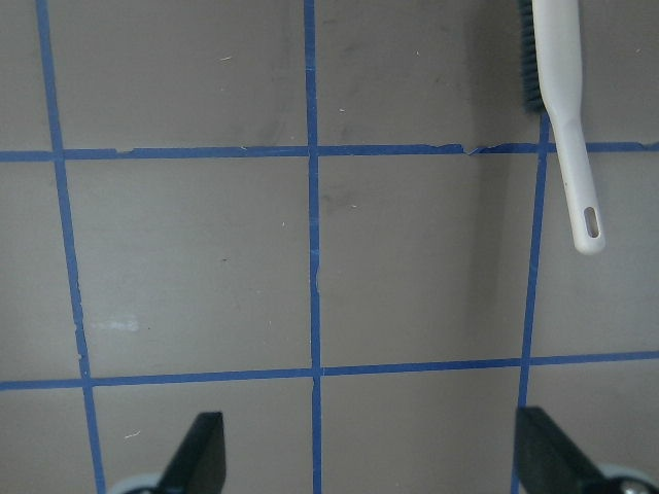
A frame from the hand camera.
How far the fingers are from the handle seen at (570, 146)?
14.5 inches
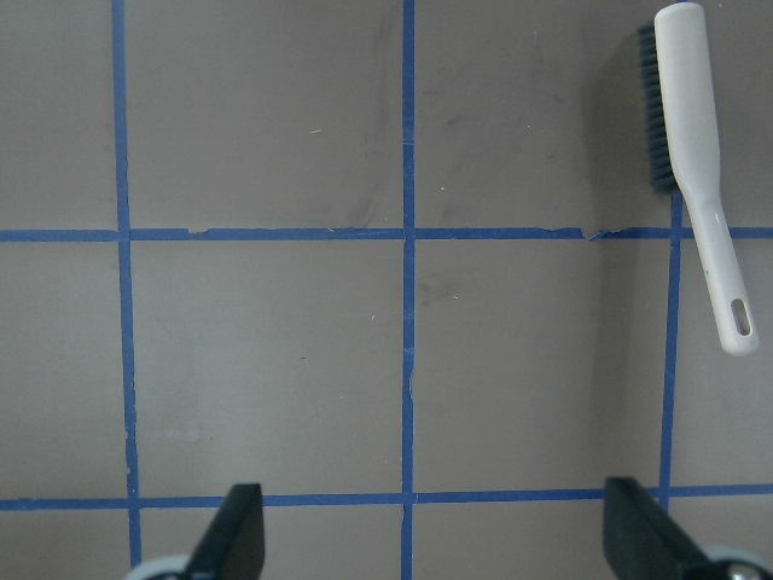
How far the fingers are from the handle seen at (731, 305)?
14.3 inches
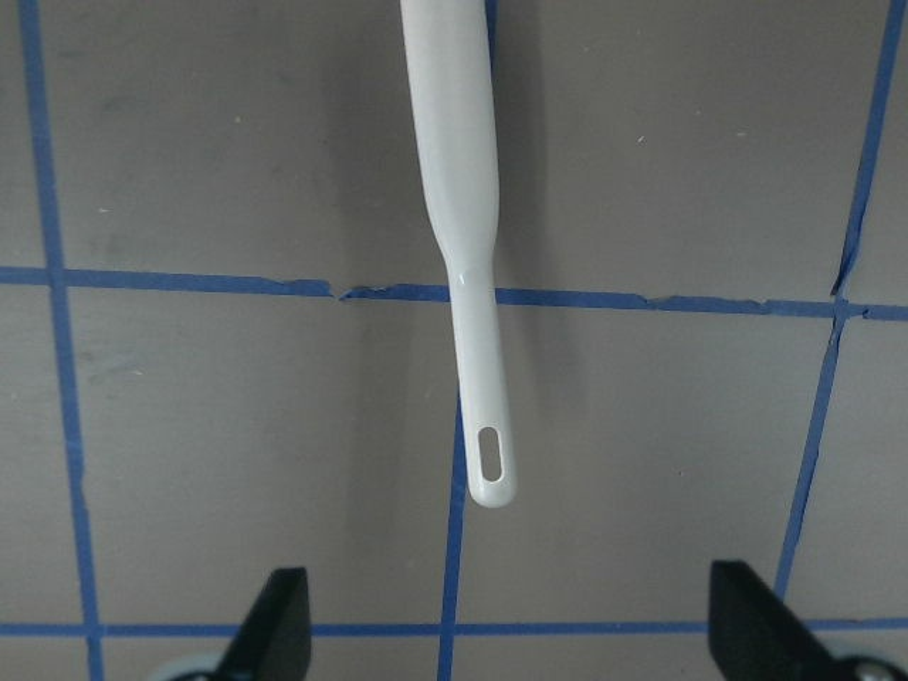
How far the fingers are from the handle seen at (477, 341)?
7.2 inches
